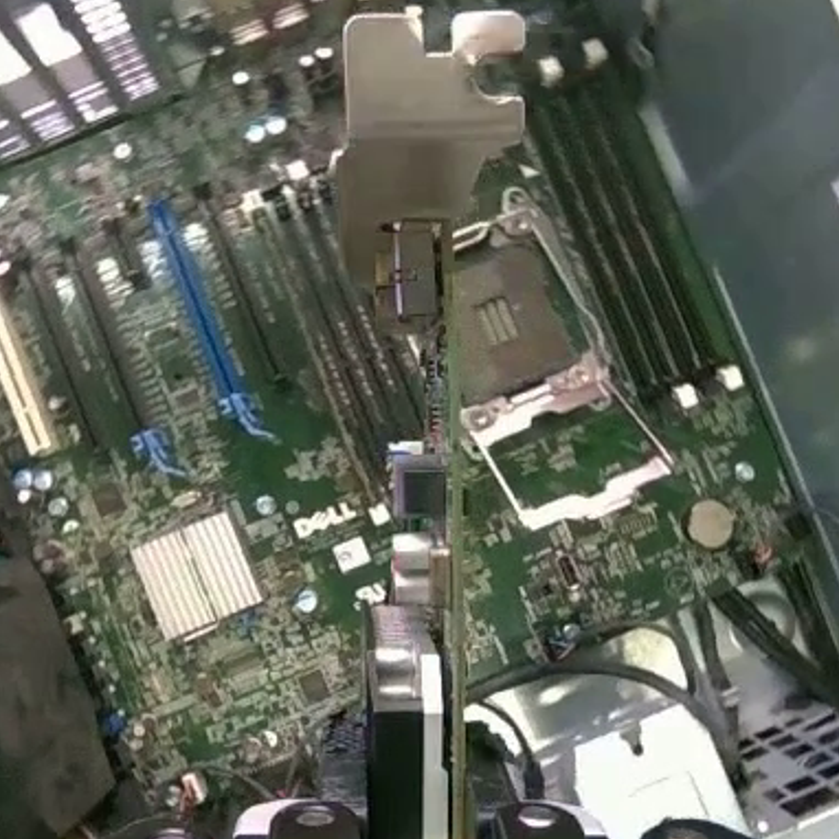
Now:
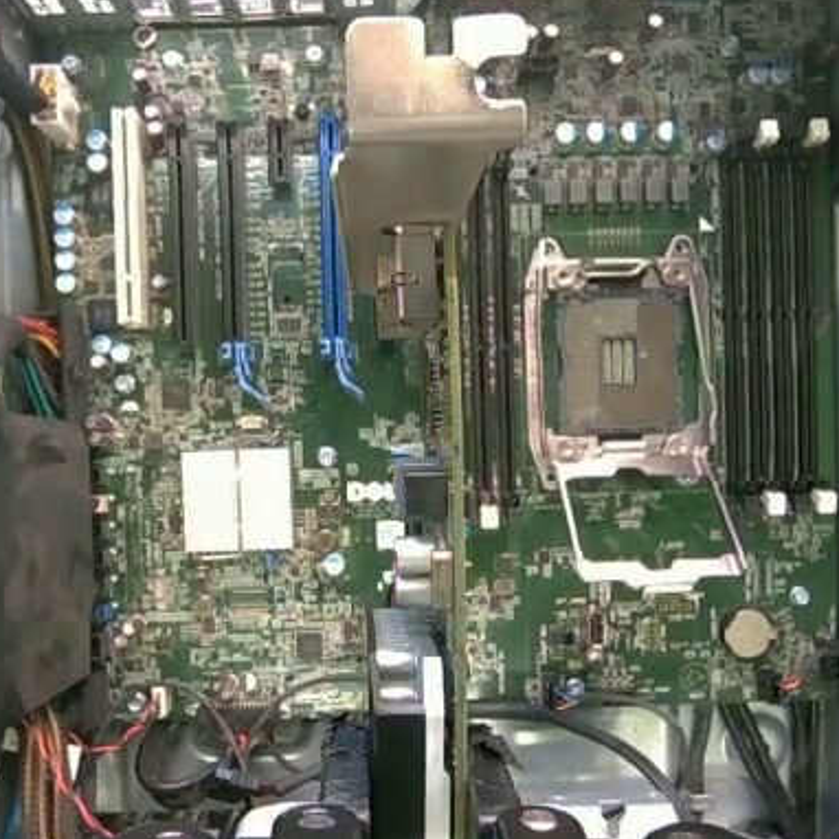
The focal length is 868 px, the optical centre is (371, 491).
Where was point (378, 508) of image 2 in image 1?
[330, 535]
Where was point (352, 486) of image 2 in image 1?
[298, 523]
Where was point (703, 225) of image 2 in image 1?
[527, 171]
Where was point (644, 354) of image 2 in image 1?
[518, 306]
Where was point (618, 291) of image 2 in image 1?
[472, 259]
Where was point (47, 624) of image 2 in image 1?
[54, 751]
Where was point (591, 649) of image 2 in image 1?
[571, 591]
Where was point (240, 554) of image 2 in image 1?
[218, 623]
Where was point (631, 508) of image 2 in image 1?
[560, 449]
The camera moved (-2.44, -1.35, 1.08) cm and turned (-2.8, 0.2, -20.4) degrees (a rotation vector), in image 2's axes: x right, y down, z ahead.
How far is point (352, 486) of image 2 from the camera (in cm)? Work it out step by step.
Same point in image 1: (298, 523)
Lens distortion: small
Without the rotation = (298, 523) rotated by (2.8, -0.2, 20.4) degrees = (296, 453)
Parallax in x = 296 - 352 = -56 px
Pixels from centre = 296 - 371 = -75 px
Depth = (focal length * move right - pixels from centre * move ahead) / parallax = (868 * (-2.44) - (-75) * 1.08) / (-56) = (-2117.92 - (-81)) / (-56) = -2036.92 / (-56) = 36.4 cm
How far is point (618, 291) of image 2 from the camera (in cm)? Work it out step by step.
Same point in image 1: (472, 259)
Lens distortion: small
Without the rotation = (472, 259) rotated by (2.8, -0.2, 20.4) degrees = (553, 264)
Parallax in x = 553 - 618 = -65 px
Pixels from centre = 553 - 371 = 182 px
Depth = (focal length * move right - pixels from centre * move ahead) / parallax = (868 * (-2.44) - 182 * 1.08) / (-65) = (-2117.92 - 196.56) / (-65) = -2314.48 / (-65) = 35.6 cm
